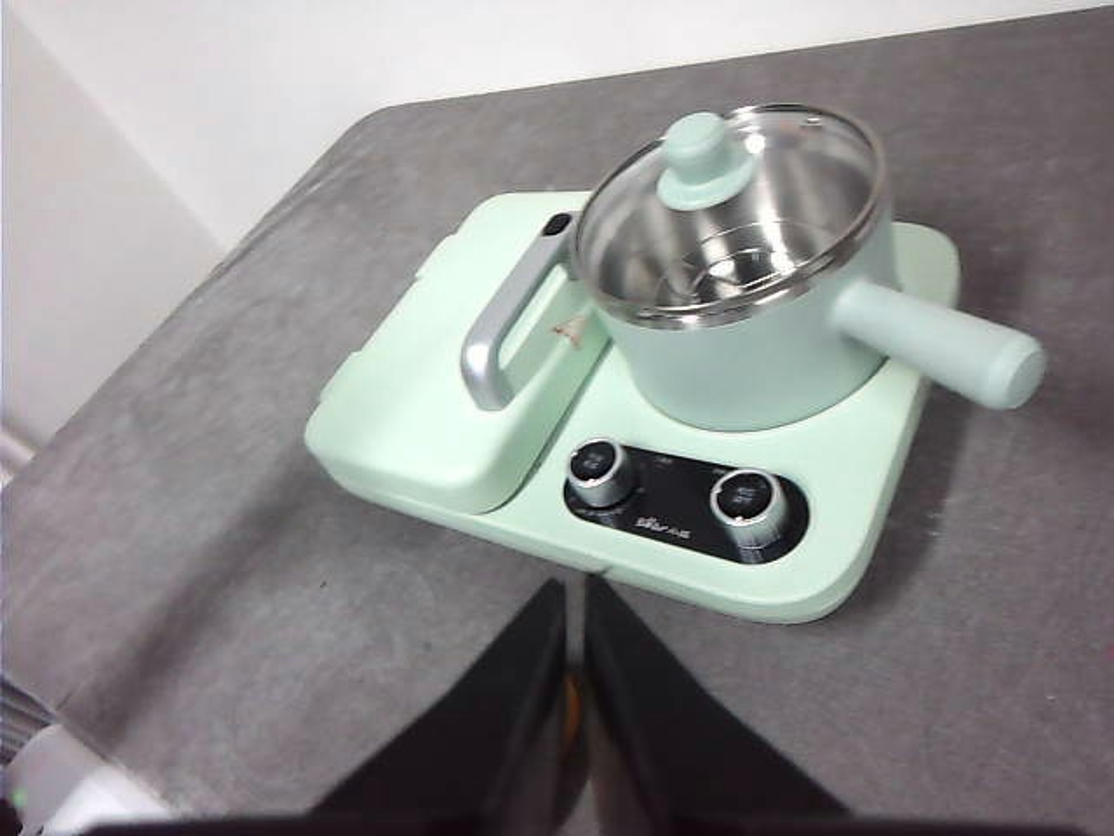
From this photo, how wide is the lid seen at (718, 225)? approx. 9.8cm
how long is the thing, the lid seen at (718, 225) approx. 14.9cm
I'd like the distance from the camera to the lid seen at (718, 225). approx. 38.2cm
